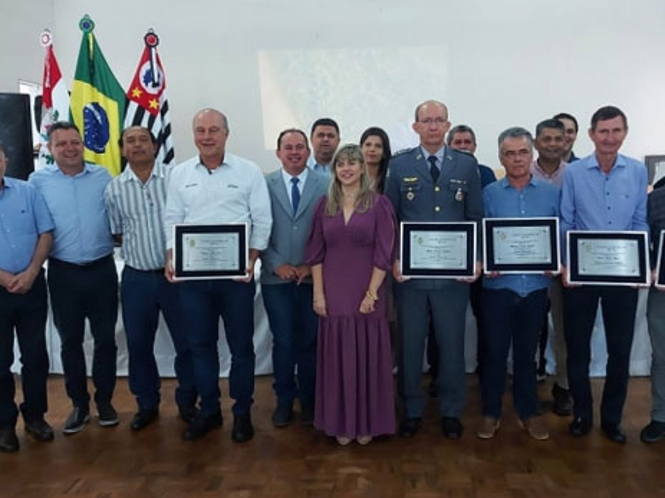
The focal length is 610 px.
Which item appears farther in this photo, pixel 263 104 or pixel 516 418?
pixel 263 104

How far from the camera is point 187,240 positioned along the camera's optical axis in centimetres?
295

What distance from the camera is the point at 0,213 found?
9.70 ft

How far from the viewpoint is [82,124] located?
525cm

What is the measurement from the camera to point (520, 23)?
25.3ft

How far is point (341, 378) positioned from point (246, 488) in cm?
68

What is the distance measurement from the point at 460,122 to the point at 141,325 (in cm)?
582

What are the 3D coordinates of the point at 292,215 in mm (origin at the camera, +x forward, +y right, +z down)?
(3180, -209, -174)

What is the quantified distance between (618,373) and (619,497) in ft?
2.27

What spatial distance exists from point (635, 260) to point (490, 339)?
788 millimetres

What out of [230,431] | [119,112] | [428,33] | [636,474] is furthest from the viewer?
[428,33]

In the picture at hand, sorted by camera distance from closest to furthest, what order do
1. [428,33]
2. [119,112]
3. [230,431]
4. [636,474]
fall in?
1. [636,474]
2. [230,431]
3. [119,112]
4. [428,33]

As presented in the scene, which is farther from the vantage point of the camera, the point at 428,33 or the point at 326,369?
the point at 428,33

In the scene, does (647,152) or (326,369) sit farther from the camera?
(647,152)

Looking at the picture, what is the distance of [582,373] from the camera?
10.1 ft

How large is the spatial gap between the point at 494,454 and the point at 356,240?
4.06ft

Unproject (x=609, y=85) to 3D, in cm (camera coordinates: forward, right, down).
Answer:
(772, 361, -213)

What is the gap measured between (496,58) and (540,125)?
16.0 feet

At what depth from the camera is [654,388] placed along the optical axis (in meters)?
3.01

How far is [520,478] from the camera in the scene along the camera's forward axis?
2.68 metres

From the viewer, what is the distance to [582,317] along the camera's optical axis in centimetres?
298

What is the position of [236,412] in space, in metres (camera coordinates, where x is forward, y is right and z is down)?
(3.20, -0.50, 0.85)

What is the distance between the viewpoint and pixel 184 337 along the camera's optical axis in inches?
131
